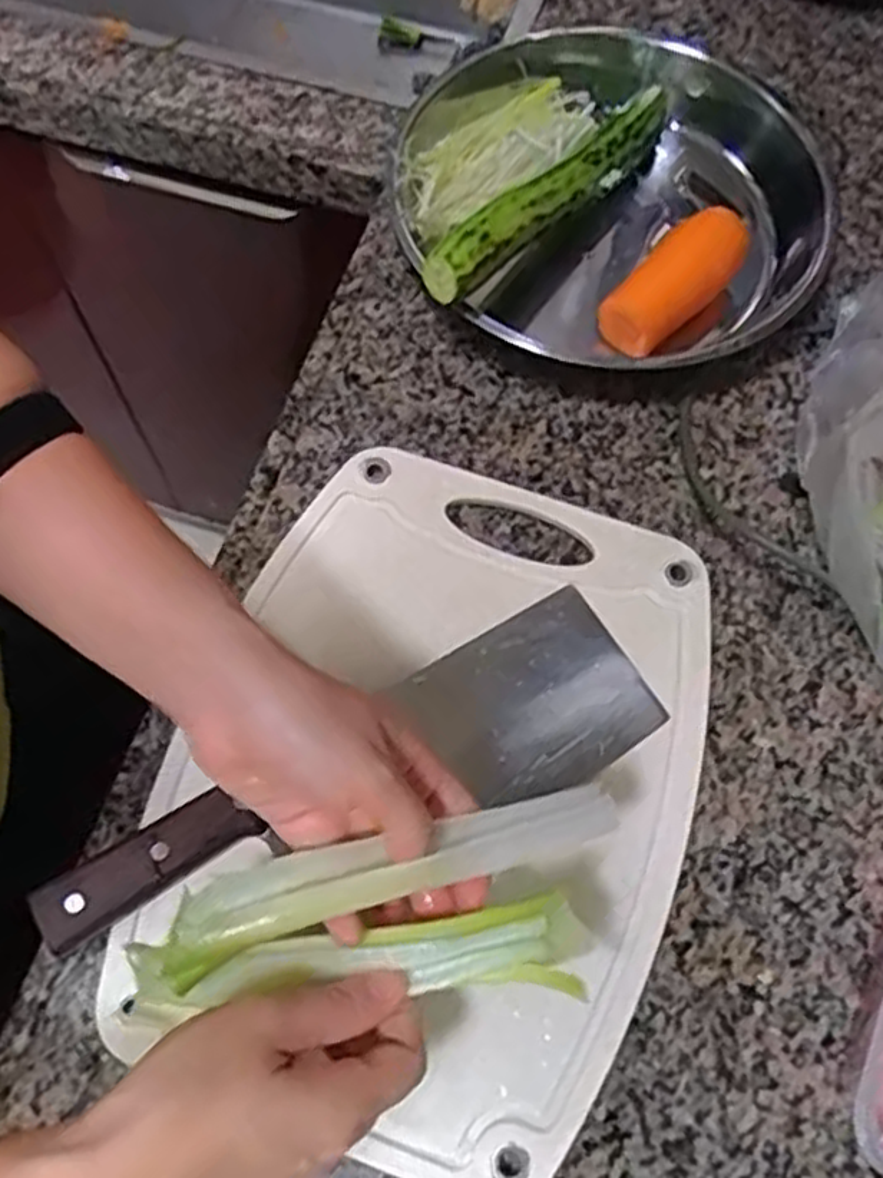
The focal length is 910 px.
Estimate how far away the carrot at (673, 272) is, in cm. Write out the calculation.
Edges: (737, 213), (610, 348)
Physical size ≈ 11.7 cm
Size in the image = √((737 - 610)² + (348 - 213)²) = 185 px
Depth = focal length × physical size / size in the image = 910 × 11.7 / 185 = 57.6 cm
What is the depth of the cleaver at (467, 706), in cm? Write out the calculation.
Edges: (52, 955), (613, 636)
Physical size ≈ 32.1 cm
Size in the image = √((613 - 52)² + (955 - 636)²) = 645 px
Depth = focal length × physical size / size in the image = 910 × 32.1 / 645 = 45.3 cm
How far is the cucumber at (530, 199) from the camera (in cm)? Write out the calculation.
Edges: (426, 287), (665, 111)
Physical size ≈ 18.9 cm
Size in the image = √((665 - 426)² + (287 - 111)²) = 297 px
Depth = focal length × physical size / size in the image = 910 × 18.9 / 297 = 57.9 cm
